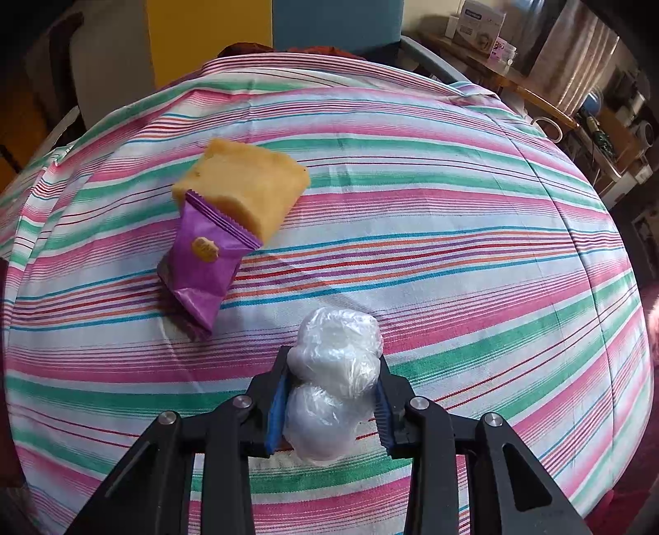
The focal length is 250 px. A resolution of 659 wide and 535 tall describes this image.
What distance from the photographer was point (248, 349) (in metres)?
0.12

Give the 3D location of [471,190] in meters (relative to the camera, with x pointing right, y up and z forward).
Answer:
(0.123, 0.084, 0.182)

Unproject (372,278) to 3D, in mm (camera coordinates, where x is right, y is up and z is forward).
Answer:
(25, 5, 144)

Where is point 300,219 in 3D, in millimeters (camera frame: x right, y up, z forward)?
(-18, 43, 156)

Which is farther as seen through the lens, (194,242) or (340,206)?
(340,206)

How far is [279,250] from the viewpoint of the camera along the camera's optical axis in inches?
5.78

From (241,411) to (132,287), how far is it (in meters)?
0.12

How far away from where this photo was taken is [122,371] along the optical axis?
0.358 ft

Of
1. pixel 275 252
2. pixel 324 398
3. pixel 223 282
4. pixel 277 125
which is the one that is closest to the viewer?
pixel 324 398

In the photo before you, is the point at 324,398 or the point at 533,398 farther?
the point at 533,398

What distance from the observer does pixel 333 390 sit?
0.303ft

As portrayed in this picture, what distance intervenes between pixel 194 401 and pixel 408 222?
0.17 meters

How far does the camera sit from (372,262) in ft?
0.48

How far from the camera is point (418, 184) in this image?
0.17 m

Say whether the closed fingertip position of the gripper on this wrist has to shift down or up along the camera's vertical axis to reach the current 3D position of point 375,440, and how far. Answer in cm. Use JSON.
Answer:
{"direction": "down", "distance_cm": 4.0}

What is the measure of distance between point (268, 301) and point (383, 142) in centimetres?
16.8

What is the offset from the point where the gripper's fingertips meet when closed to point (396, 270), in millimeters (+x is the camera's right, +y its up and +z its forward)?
(40, 47, 19)

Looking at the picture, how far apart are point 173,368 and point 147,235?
3.84 inches

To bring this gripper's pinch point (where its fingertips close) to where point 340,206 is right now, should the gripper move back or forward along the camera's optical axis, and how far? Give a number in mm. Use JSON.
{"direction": "forward", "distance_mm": 33}

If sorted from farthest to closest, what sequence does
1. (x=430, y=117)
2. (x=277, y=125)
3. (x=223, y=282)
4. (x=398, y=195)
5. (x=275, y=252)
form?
(x=430, y=117) → (x=277, y=125) → (x=398, y=195) → (x=275, y=252) → (x=223, y=282)

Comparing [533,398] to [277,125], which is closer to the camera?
[533,398]

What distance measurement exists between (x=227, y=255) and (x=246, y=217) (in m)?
0.03

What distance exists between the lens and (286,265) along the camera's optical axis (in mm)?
144

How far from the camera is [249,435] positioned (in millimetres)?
64

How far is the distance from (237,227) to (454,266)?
0.431 ft

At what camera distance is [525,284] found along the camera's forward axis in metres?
0.15

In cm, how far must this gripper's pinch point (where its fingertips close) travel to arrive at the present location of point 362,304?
3.3
